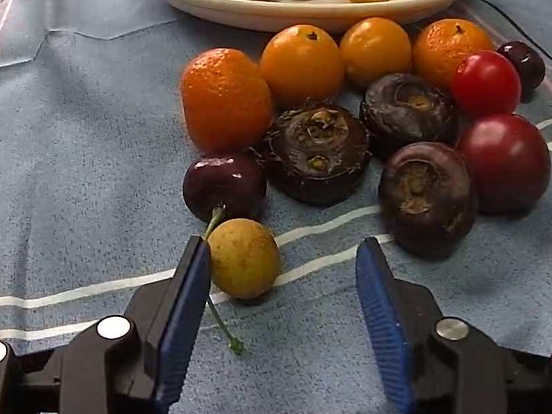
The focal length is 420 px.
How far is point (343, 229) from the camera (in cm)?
15.2
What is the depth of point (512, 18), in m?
0.257
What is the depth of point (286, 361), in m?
0.116
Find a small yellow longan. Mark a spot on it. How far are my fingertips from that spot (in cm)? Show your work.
Where the fingertips would meet: at (282, 255), depth ≈ 13.1 cm
Small yellow longan: at (244, 258), depth ≈ 12.3 cm
Ahead = object depth - fingertip depth = 12.3 - 13.1 = -0.8 cm
Right of the fingertips ≈ -1.1 cm
Down from the fingertips ≈ -0.1 cm
Distance = √(ahead² + right² + down²) = √((-0.8)² + (-1.1)² + (-0.1)²) = 1.4 cm
